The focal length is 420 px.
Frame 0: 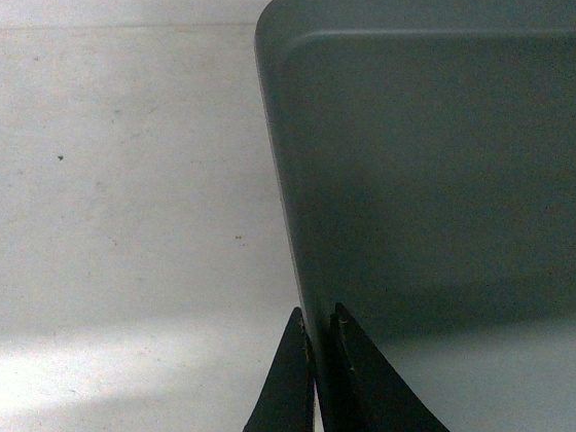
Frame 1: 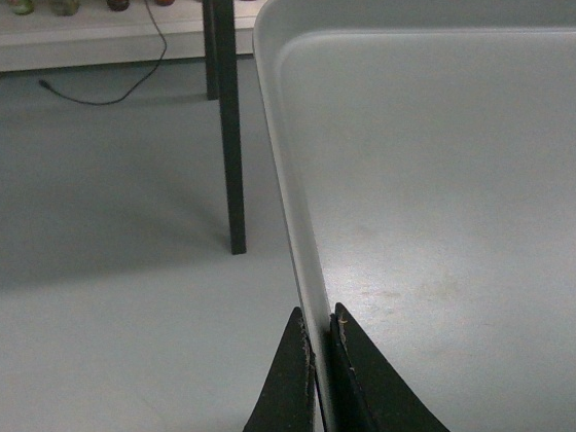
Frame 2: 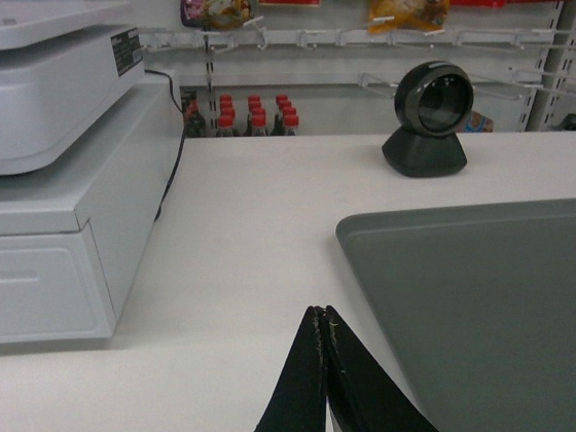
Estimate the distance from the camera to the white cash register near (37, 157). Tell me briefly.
Around 22.2 centimeters.
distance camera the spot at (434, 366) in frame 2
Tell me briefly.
Estimated at 27.1 centimeters.
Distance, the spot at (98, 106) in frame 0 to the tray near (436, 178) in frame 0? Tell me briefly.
Just about 20.2 centimeters.
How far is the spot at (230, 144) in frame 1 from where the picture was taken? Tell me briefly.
Around 86.0 centimeters.
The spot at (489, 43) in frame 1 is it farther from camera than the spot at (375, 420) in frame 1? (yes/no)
Yes
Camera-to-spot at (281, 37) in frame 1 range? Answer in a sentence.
Its depth is about 15.2 centimeters.
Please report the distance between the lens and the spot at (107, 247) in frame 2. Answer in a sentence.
The camera is 27.1 centimeters from the spot at (107, 247) in frame 2.
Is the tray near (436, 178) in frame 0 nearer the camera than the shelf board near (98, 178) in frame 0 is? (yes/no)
Yes
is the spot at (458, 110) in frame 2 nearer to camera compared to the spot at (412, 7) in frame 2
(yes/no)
Yes
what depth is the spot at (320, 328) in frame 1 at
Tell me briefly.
8.8 centimeters.
